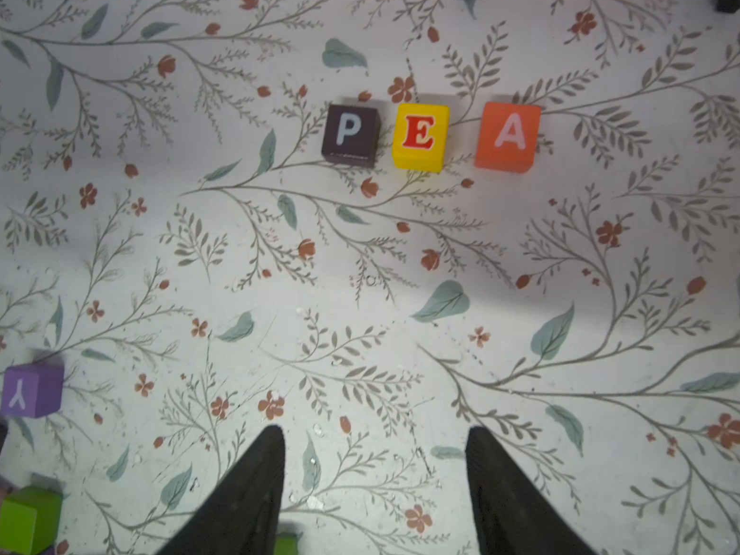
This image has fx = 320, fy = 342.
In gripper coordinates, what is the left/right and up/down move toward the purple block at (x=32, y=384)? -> It's 23.2 centimeters left and 7.4 centimeters down.
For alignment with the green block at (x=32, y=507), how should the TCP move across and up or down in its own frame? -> Move the gripper 22.6 centimeters left and 13.7 centimeters down.
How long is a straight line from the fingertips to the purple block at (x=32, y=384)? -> Looks like 26.1 centimeters.
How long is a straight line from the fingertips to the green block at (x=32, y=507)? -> Looks like 27.0 centimeters.
